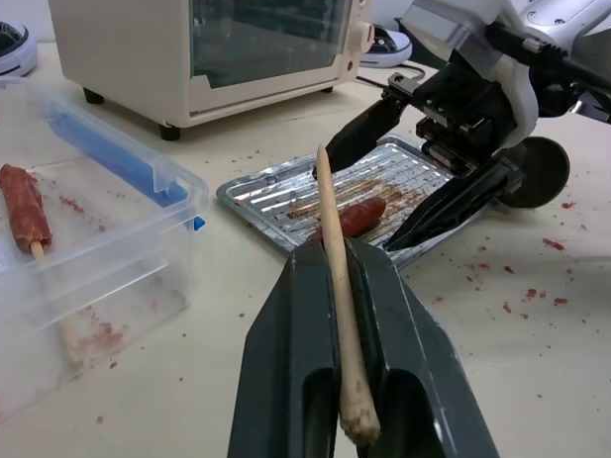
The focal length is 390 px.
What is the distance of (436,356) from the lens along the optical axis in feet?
0.205

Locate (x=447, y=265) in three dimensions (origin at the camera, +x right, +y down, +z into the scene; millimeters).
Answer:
(97, 25, 269)

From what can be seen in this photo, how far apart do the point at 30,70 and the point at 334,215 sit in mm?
562

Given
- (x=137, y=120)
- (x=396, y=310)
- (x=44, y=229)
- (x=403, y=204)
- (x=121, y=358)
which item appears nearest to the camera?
(x=396, y=310)

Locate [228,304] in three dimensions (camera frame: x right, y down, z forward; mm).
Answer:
(-43, 42, 217)

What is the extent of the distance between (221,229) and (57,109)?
14.1 cm

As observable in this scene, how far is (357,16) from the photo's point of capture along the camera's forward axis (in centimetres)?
49.7

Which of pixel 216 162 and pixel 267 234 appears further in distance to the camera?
pixel 216 162

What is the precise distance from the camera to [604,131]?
1.864 feet

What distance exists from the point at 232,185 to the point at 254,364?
0.246 meters

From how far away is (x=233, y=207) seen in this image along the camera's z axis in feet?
0.911

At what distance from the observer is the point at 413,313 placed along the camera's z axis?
0.226 ft

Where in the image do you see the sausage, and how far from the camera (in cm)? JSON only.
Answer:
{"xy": [359, 217], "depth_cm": 27.3}

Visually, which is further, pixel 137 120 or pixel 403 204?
pixel 137 120

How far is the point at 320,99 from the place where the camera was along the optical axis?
1.768ft

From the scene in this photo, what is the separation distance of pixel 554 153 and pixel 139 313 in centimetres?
33.1

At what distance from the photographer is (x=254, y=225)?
265 millimetres

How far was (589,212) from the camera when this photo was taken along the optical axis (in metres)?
0.368
